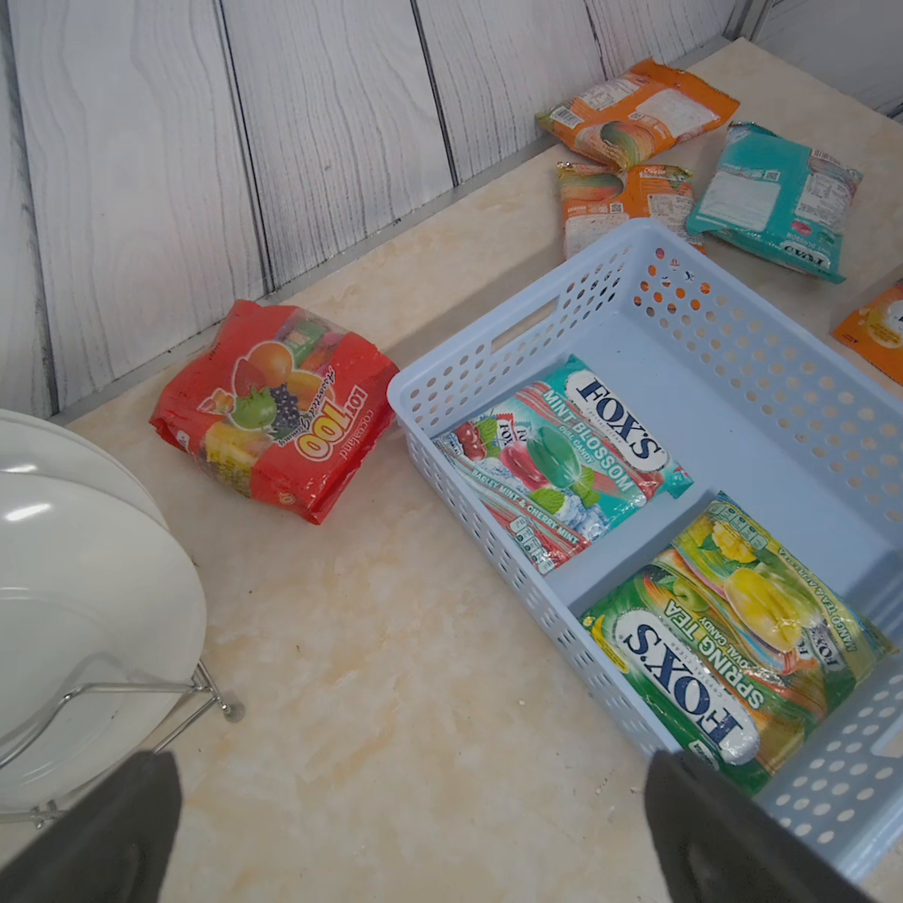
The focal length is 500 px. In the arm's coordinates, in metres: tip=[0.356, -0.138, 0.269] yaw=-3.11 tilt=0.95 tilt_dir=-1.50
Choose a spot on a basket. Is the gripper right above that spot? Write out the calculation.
Basket: pixel (828, 437)
Going straight down, the gripper lands at: (421, 758)
Error right in the image: about 0.285 m
Error up in the image: about 0.181 m
Image right, in the arm's axes = (cos(yaw), sin(yaw)) = (cos(-3.11), sin(-3.11)) = (-1.000, -0.032)
Image up, in the arm's axes = (-sin(yaw), cos(yaw)) = (0.032, -1.000)
Move = error right * image right + error up * image up = 0.285 * (-1.000, -0.032) + 0.181 * (0.032, -1.000) = (-0.279, -0.190) m
New position = tip + move = (0.356, -0.138) + (-0.279, -0.190) = (0.077, -0.328) m
Length of the move = sqrt((-0.279)^2 + (-0.190)^2) = 0.338 m
Lined up (within 0.02 m)? 0.338 >= 0.02, so no
